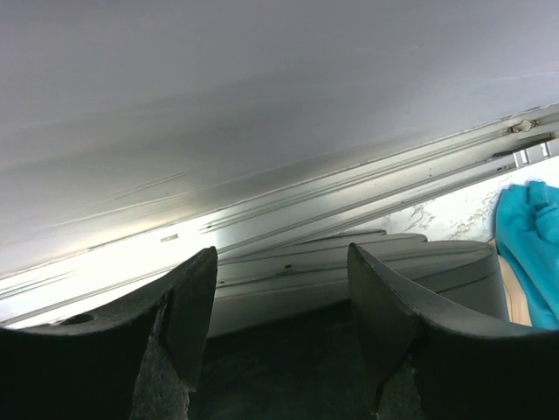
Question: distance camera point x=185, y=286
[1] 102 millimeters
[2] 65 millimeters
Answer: 1

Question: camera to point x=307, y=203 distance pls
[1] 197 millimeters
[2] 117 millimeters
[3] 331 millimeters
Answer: 3

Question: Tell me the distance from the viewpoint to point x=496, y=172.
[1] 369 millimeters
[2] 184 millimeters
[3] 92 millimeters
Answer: 1

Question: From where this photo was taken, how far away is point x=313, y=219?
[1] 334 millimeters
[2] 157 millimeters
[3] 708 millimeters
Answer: 1

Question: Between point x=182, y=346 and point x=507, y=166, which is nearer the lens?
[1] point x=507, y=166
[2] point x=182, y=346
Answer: 2

